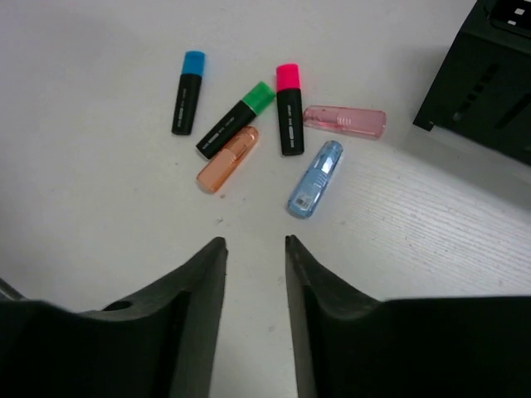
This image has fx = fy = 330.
How far left or right should I steer the arm to line up with the blue-capped marker @ 191,79?
(A) left 83 millimeters (B) right 83 millimeters
=> A
Determine the axial distance between the fingertips and the blue-capped marker @ 191,79.
(A) 65 millimeters (B) 276 millimeters (C) 568 millimeters (D) 134 millimeters
=> B
